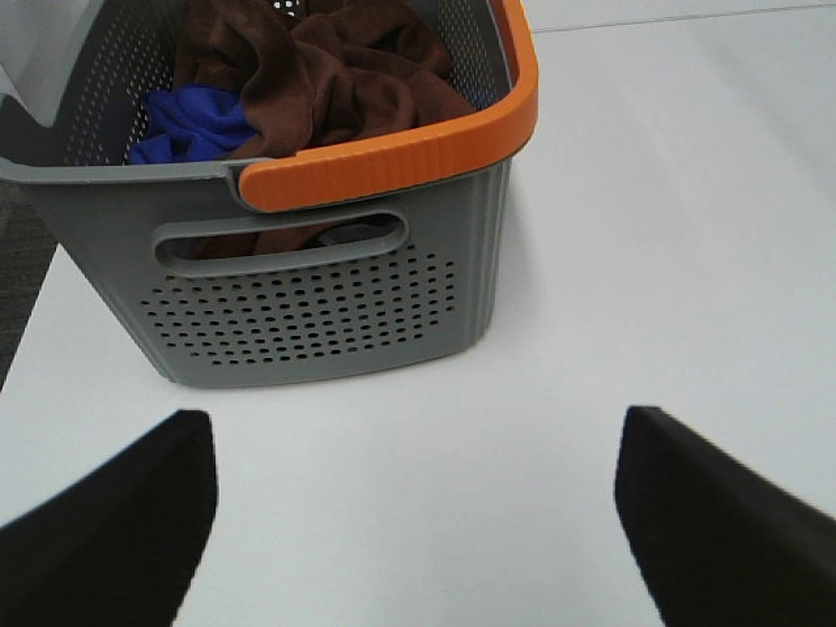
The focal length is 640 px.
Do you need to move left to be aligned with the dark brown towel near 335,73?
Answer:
yes
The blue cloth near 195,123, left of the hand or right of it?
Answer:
left
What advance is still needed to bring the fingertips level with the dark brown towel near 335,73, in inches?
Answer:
about 13.9in
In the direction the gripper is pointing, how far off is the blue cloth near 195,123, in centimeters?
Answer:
about 37.7cm
